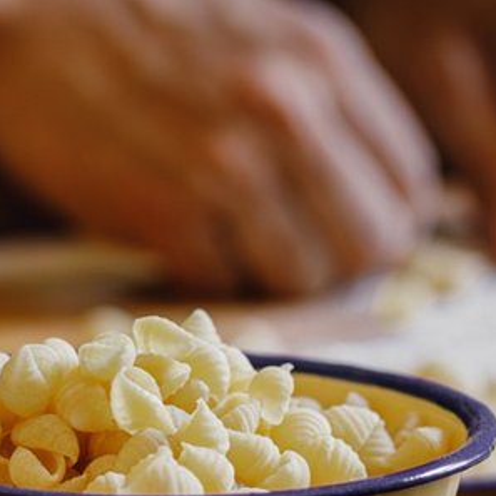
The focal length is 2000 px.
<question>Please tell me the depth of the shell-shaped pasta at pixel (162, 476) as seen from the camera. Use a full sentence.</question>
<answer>The depth of the shell-shaped pasta at pixel (162, 476) is 435 mm.</answer>
